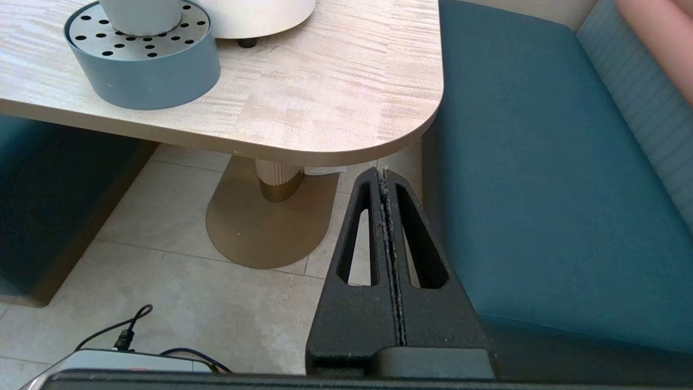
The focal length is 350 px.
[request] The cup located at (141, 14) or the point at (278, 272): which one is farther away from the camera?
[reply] My answer is the point at (278, 272).
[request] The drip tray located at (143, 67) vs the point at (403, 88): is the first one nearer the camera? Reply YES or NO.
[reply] YES
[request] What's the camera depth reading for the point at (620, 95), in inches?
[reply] The point at (620, 95) sits about 35.8 in away.
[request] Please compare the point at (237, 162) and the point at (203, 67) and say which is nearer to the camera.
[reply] I'd say the point at (203, 67).
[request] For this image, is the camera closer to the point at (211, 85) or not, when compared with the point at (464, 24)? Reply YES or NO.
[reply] YES
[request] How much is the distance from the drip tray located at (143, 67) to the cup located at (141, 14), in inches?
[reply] About 1.9 in apart.
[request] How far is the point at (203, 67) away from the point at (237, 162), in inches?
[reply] It's about 36.8 in.
